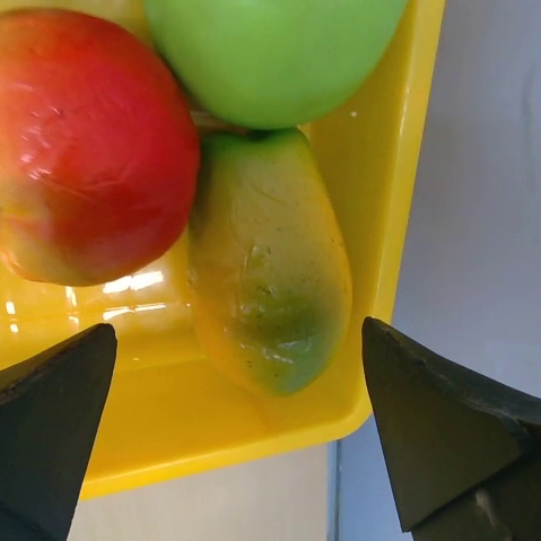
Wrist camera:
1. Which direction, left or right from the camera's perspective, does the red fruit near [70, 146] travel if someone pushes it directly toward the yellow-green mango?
Right
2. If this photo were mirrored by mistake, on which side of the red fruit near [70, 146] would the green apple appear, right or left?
Left
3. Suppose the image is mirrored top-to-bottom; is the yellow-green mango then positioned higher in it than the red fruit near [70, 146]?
Yes
